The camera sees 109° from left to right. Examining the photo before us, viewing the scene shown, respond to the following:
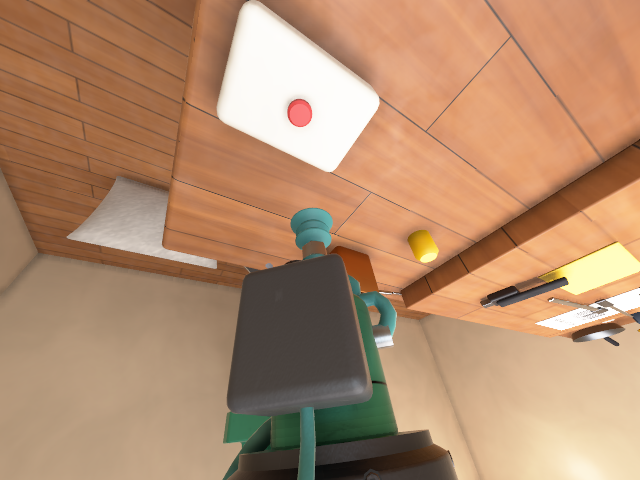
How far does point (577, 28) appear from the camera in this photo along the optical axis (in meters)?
0.213

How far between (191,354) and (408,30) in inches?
69.89

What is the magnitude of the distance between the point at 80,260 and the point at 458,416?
335.0 cm

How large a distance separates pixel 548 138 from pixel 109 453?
72.92 inches

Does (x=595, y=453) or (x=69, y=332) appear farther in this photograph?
(x=595, y=453)

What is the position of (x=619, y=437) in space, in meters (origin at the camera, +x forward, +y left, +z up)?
(1.446, -1.890, -1.247)

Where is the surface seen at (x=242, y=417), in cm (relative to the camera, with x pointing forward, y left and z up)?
(81.6, 27.6, -63.2)

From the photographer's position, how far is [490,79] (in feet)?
0.782

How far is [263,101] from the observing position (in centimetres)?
19.7

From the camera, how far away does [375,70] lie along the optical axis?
8.77 inches

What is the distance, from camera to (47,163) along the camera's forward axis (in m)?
0.970

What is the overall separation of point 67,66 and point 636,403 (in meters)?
3.279

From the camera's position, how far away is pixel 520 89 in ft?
0.816

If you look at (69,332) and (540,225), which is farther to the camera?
(69,332)

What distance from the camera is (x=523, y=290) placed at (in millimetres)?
538

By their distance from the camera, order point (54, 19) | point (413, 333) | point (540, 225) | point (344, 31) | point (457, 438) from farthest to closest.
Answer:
point (413, 333)
point (457, 438)
point (54, 19)
point (540, 225)
point (344, 31)

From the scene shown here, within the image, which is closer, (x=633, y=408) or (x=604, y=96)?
(x=604, y=96)

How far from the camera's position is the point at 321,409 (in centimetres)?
6.2

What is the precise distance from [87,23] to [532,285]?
1391 mm

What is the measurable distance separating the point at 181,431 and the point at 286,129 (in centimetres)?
166.2

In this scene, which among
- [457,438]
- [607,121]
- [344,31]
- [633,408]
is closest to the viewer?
[344,31]

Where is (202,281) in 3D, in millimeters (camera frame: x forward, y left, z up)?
(1754, 899, -318)

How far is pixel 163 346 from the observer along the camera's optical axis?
1.396 m
